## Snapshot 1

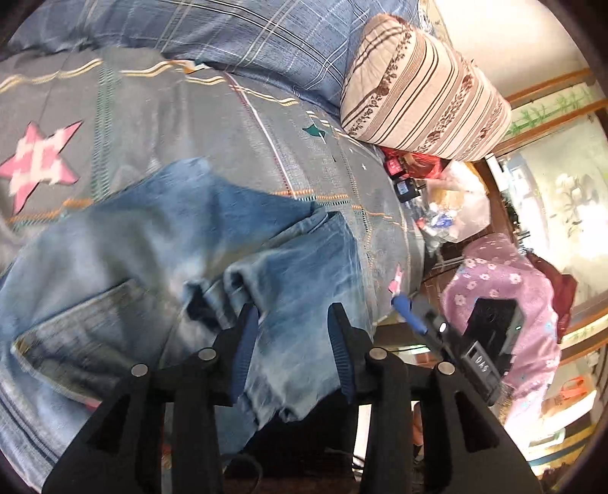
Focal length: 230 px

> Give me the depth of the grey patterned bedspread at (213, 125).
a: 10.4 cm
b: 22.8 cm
b: 22.8 cm
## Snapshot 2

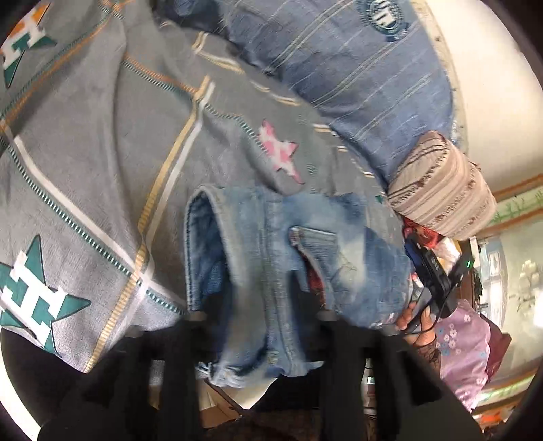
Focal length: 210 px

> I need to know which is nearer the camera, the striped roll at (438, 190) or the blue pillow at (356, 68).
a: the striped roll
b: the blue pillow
b: the blue pillow
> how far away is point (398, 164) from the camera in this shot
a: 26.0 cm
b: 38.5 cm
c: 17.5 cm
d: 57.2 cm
d: 57.2 cm
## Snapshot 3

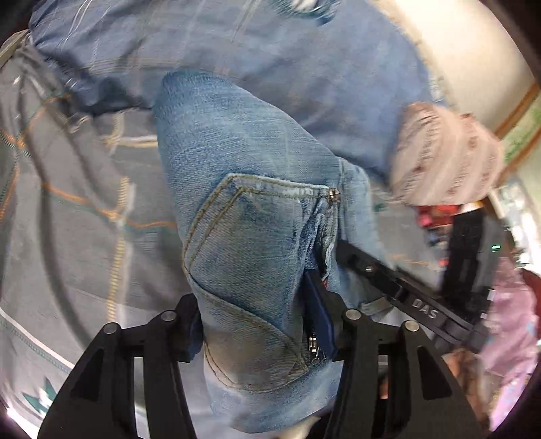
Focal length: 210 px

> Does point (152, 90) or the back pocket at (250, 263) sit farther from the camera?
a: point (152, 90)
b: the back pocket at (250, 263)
a: point (152, 90)
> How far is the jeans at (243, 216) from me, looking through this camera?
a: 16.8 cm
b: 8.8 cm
b: 8.8 cm
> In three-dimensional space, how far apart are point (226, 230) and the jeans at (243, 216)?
0.9 cm
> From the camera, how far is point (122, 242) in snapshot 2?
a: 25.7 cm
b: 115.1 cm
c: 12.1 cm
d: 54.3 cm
c: 12.1 cm
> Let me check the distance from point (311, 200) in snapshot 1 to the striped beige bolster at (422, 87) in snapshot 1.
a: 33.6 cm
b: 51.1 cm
a: 33.6 cm
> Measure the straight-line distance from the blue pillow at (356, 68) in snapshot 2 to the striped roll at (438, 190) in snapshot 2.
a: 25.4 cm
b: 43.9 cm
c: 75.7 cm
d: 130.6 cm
b: 43.9 cm
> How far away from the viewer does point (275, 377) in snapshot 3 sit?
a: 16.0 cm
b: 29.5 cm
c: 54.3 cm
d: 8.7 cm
d: 8.7 cm
